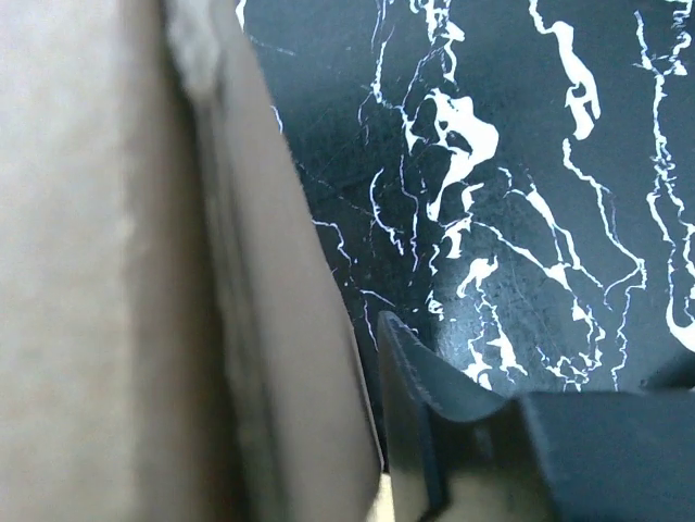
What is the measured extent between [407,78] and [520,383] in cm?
14.8

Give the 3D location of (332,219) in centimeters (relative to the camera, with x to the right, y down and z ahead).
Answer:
(-0.9, -2.2, 19.9)

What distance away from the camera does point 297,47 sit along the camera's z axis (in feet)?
0.65

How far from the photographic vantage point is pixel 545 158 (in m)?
0.19

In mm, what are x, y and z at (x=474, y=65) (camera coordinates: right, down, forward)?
(55, -90, 190)

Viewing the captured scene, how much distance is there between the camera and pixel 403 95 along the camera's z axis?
194 millimetres

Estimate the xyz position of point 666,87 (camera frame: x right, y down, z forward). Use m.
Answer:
(0.137, -0.077, 0.183)

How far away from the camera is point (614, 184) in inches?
7.35

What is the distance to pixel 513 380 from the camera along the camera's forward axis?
19.4cm

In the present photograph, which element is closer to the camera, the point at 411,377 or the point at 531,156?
the point at 411,377

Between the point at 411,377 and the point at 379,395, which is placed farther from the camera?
the point at 379,395

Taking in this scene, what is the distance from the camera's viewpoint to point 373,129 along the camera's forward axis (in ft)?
0.64

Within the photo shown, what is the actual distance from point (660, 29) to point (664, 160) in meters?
0.06

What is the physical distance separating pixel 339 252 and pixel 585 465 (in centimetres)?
17.1

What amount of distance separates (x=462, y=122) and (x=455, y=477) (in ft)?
0.55

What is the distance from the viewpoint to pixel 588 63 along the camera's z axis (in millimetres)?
186

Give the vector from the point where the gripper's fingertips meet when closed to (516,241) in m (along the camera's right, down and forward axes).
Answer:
(0.076, -0.030, 0.042)

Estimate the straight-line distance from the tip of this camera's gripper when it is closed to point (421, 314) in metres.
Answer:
0.06

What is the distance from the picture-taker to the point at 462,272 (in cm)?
19.4

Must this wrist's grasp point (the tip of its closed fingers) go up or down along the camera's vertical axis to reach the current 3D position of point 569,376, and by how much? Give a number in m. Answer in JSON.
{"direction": "down", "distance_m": 0.031}

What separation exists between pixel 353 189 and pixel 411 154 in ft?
0.10

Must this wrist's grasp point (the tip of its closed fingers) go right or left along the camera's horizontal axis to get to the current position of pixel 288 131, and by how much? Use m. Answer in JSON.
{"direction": "left", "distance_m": 0.028}

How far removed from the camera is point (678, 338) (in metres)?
0.19

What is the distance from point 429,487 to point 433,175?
0.502 ft
